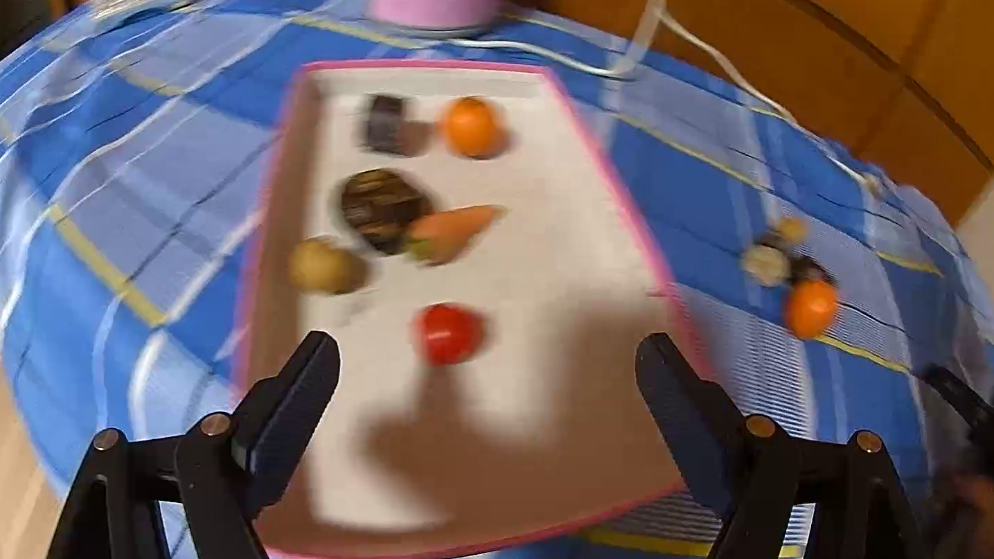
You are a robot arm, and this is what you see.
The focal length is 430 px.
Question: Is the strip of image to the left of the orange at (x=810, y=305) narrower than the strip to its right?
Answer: No

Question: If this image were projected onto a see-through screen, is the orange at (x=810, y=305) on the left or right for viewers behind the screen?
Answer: Left

